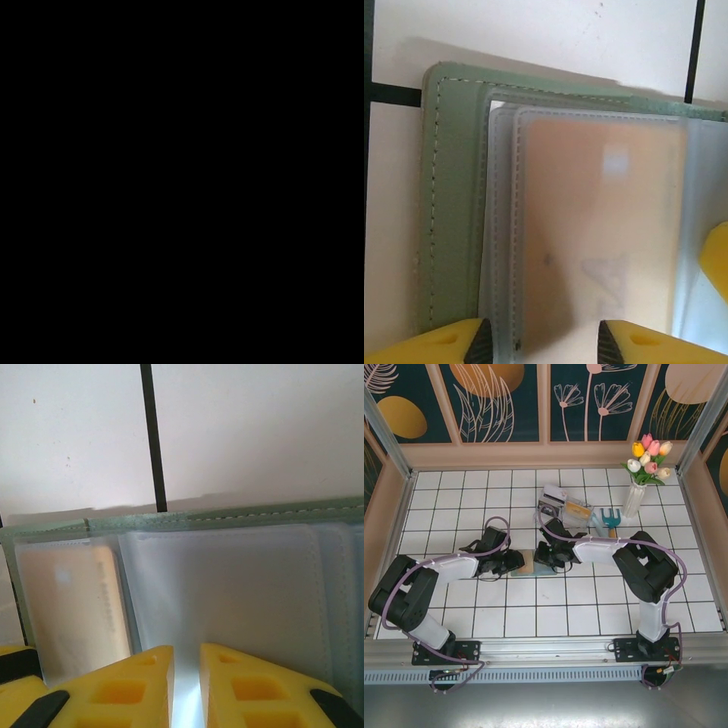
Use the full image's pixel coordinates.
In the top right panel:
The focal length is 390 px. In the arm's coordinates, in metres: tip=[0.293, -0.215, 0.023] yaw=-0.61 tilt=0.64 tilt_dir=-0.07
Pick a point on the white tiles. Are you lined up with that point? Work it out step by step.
White tiles: pixel (522, 9)
Where the gripper would land if lowered straight down: (533, 327)
Offset right in the picture ≈ 0.002 m
Offset up in the picture ≈ 0.079 m
Picture right, in the arm's axes = (cos(yaw), sin(yaw)) = (cos(-0.61), sin(-0.61)) = (0.820, -0.573)
Picture up, in the arm's axes = (-sin(yaw), cos(yaw)) = (0.573, 0.820)
Move = offset right * picture right + offset up * picture up = 0.002 * (0.820, -0.573) + 0.079 * (0.573, 0.820) = (0.047, 0.064) m
New position = tip + move = (0.293, -0.215) + (0.047, 0.064) = (0.340, -0.151) m
Length of the move = sqrt(0.047^2 + 0.064^2) = 0.079 m
Lined up (within 0.02 m)? 0.079 >= 0.02, so no
